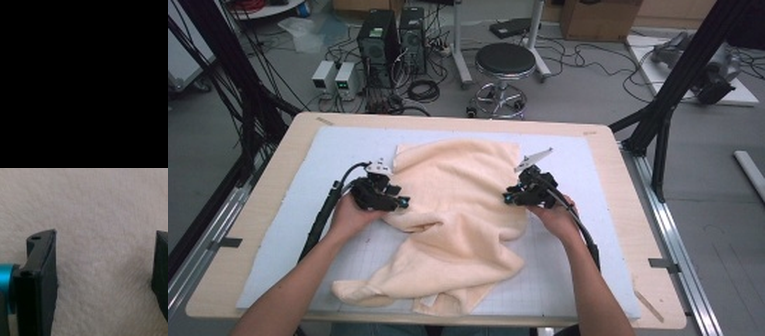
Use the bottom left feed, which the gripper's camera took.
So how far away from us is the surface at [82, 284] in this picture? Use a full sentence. The surface at [82, 284] lies at roughly 110 mm from the camera.
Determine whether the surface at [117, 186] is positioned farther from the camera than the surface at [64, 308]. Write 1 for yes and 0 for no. 1
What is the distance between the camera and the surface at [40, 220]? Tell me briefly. The scene depth at the surface at [40, 220] is 122 mm.
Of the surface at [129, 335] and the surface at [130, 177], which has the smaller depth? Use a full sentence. The surface at [129, 335] and the surface at [130, 177] differ in depth, and the closer of them is the surface at [129, 335].
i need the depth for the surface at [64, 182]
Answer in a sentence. The distance from the camera to the surface at [64, 182] comes out to 130 mm.
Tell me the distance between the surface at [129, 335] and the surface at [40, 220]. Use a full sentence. Measured point to point, the surface at [129, 335] and the surface at [40, 220] are 60 mm apart.
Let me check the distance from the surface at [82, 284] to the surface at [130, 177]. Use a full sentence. The straight-line distance between the surface at [82, 284] and the surface at [130, 177] is 61 mm.
